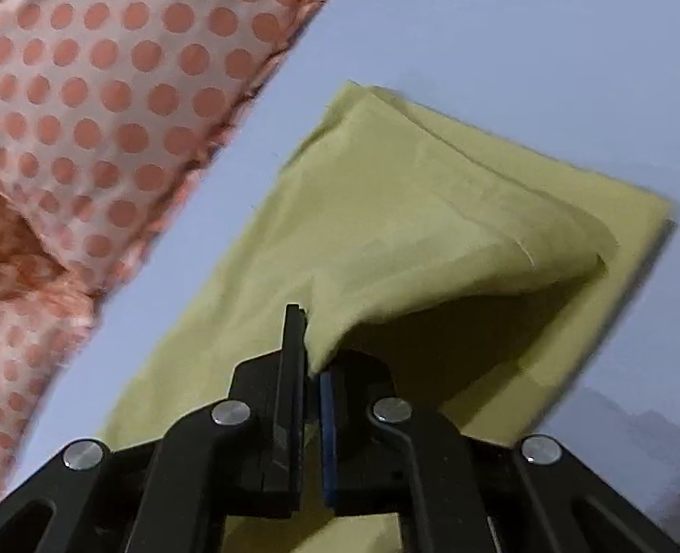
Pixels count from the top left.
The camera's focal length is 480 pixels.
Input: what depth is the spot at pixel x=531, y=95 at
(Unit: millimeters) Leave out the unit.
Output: 153
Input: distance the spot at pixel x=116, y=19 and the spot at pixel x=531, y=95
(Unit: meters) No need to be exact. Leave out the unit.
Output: 0.37
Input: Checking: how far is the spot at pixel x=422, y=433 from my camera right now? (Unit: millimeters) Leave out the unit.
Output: 77
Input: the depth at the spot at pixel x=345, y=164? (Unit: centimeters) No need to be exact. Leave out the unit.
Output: 21
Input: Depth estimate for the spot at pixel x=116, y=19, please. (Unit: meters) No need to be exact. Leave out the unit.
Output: 0.35
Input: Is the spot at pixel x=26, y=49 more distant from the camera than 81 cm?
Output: no
